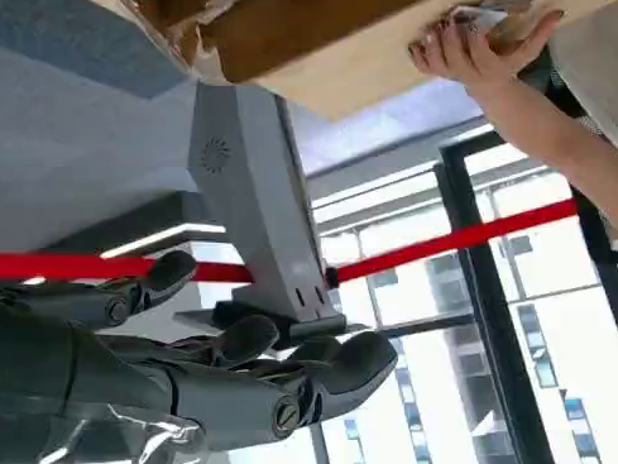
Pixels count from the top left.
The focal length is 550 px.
Along the camera's viewing axis, the point at (508, 363) is 310 cm out.
Between the point at (563, 72) and the point at (509, 96), the distance is 22 cm.
The actual distance between the point at (231, 214) and the point at (506, 339) is close to 223 cm.
Along the camera's viewing axis, the point at (544, 134) is 76 cm out.
In the depth comparison of the point at (230, 315) and the point at (506, 339), the closer one is the point at (230, 315).
The point at (231, 214) has a depth from the camera of 138 cm.
Looking at the point at (563, 72) and the point at (509, 96), the one further back is the point at (563, 72).
